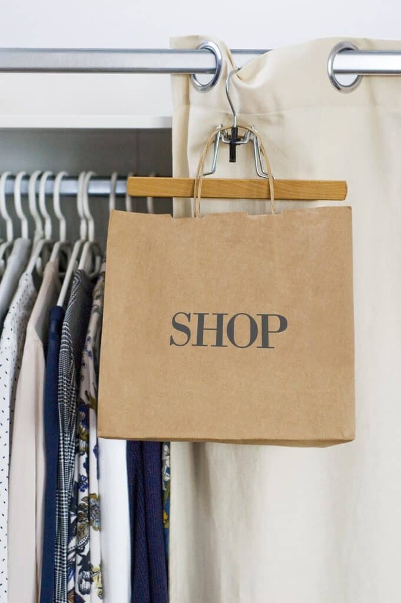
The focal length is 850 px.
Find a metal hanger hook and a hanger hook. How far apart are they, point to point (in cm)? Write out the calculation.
Metal hanger hook: at (229, 96), depth ≈ 95.3 cm
Hanger hook: at (58, 206), depth ≈ 112.7 cm
Offset in the image plane ≈ 24.6 cm
Depth offset = 112.7 - 95.3 = 17.4 cm
Distance = √(offset in the image plane² + depth offset²) = √(24.6² + 17.4²) = 30.1 cm
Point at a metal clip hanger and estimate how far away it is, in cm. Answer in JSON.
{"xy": [237, 183], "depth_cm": 92.8}
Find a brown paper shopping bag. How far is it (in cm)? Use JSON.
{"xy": [228, 328], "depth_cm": 87.3}
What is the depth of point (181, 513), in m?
1.008
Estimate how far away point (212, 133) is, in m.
0.969
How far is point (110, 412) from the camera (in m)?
0.865
